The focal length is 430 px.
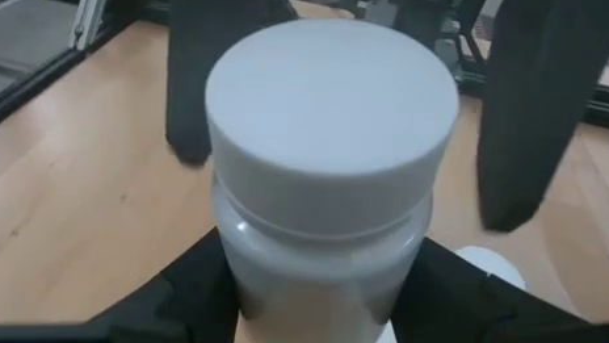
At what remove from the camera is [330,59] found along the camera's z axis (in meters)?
0.063

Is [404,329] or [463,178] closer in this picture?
[404,329]

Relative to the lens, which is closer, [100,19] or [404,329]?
[404,329]

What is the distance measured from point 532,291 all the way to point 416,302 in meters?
0.278

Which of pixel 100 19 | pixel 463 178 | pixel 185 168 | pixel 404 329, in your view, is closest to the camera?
pixel 404 329

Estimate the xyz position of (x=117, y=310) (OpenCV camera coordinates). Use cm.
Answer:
(-2.8, 2.1, 6.1)

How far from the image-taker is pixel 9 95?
1.237 ft

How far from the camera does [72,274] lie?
0.254 m

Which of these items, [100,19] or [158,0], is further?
[158,0]

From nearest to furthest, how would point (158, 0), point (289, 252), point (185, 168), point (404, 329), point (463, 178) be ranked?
point (289, 252), point (404, 329), point (185, 168), point (463, 178), point (158, 0)

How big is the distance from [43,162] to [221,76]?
32.7 cm

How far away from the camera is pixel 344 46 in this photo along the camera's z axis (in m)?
0.065

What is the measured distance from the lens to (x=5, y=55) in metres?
1.955

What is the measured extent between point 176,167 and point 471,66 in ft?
1.261

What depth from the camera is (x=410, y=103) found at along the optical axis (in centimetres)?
5.7

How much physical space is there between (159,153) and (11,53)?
2.160 m

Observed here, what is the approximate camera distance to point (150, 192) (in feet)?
1.048

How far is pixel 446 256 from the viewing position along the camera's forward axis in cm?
8.7

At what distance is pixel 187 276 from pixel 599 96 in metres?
0.612

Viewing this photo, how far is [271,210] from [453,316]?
3.7cm

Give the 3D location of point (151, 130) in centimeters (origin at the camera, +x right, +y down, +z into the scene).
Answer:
(-14.0, -3.7, 37.8)

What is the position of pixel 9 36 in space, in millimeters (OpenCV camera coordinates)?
(-1543, -711, 2106)

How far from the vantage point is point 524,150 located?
7.4 cm
